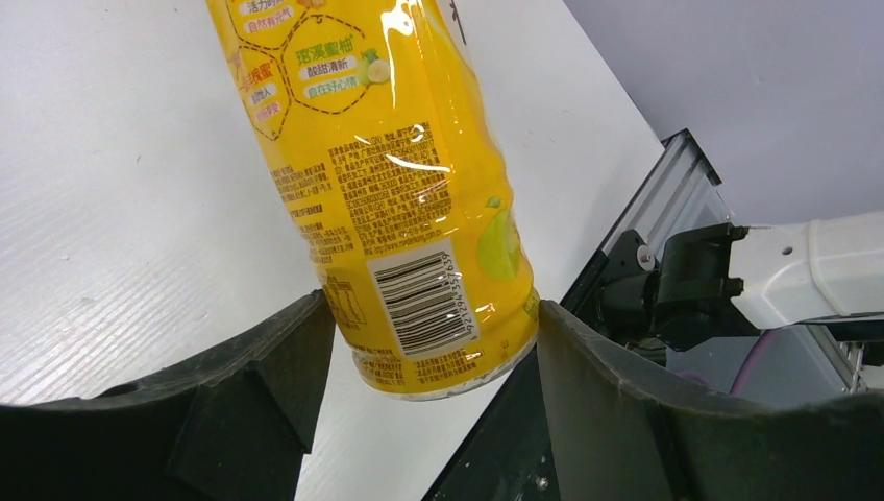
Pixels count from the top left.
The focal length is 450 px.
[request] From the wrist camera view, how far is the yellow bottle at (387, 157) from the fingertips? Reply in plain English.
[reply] It measures 56 millimetres.
